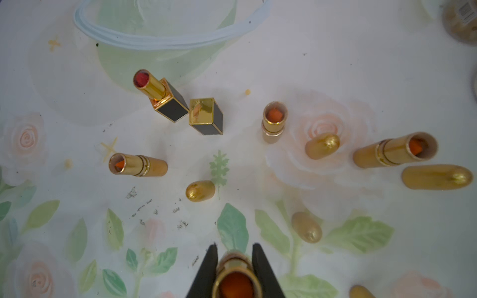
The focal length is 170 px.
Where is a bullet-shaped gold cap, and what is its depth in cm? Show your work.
Location: (201, 189)
Edges: (198, 181), (202, 200)
Size in the image = √((202 − 198)² + (200 − 181)²) = 19 px
Real size ≈ 1.7 cm
Depth = focal length × real size / size in the image = 170 × 1.7 / 19 = 15.2 cm
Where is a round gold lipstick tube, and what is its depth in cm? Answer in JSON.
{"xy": [141, 166], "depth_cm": 15.1}
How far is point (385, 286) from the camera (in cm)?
14.3
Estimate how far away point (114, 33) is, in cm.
22.6
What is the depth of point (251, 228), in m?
0.168
